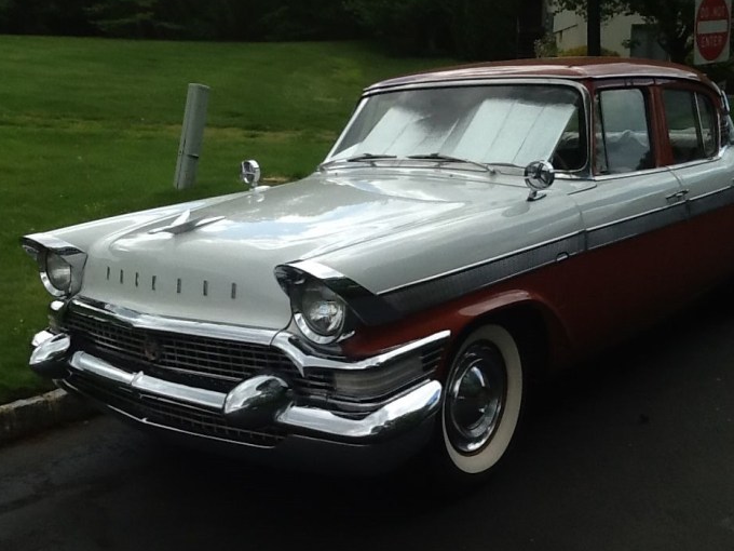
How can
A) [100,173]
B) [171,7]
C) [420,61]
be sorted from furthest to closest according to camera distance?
[171,7]
[420,61]
[100,173]

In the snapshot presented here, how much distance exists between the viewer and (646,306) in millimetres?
4524

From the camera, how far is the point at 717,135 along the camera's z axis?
18.0 feet

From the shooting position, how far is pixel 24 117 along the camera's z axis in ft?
46.1

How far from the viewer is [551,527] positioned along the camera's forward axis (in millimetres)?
3371

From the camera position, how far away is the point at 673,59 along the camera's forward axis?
50.4ft

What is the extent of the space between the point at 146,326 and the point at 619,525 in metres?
1.87

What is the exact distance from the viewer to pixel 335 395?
9.89ft

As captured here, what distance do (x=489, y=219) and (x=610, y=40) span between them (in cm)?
2363

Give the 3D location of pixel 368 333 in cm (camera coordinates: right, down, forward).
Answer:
(1, 19, 303)

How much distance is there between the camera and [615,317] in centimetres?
428

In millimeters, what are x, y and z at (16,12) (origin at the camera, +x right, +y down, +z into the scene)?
(-15940, -11961, 41985)

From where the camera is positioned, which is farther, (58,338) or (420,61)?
(420,61)

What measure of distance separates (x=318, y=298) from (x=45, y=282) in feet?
4.87

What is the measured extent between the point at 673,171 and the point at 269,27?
40619 millimetres

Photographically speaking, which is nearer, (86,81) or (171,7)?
(86,81)

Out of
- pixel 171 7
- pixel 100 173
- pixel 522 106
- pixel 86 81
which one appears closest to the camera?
pixel 522 106

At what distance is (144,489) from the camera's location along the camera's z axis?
3785mm

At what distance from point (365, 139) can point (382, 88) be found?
349 mm

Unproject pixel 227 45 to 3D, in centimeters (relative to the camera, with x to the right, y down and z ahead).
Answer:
(-535, -878, 3528)

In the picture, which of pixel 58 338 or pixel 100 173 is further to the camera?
pixel 100 173

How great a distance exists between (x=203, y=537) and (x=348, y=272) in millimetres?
1165

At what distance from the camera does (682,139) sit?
5081 mm
